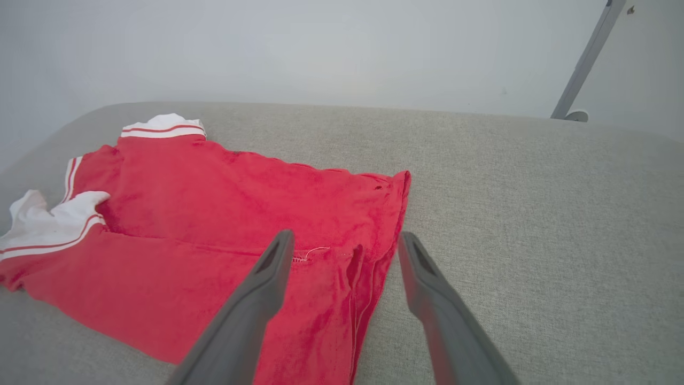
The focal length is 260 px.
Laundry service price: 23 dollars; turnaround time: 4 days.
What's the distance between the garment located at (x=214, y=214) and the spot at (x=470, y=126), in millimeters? ~331 millimeters
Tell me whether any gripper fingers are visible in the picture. Yes, two are visible.
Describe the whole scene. A red garment with white, red-striped trim lies partly folded on a grey, fabric-like surface. Two dark gripper fingers reach in from the bottom edge, and a pale wall or panel fills the background. A slanted grey strip is visible at the top right.
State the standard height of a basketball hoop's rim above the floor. 10 feet (about 3.05 meters)
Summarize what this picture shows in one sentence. A gripper is positioned over a partly folded red and white garment on a grey surface.
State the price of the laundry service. 23 dollars
